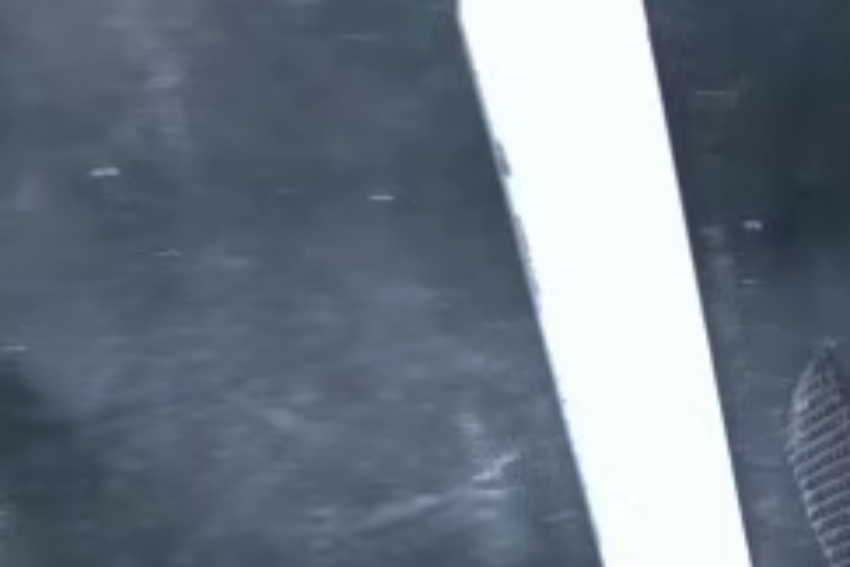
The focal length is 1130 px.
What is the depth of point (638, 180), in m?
0.13
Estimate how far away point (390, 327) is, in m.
0.14
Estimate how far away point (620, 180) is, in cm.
13.0
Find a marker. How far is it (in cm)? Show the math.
Location: (606, 309)
Endpoints: (545, 339), (706, 304)
Apparent size = sqrt((706 - 545)**2 + (339 - 304)**2) = 165 px
True size ~ 2.0 cm
Depth = focal length * true size / apparent size = 1130 * 2.0 / 165 = 13.7 cm
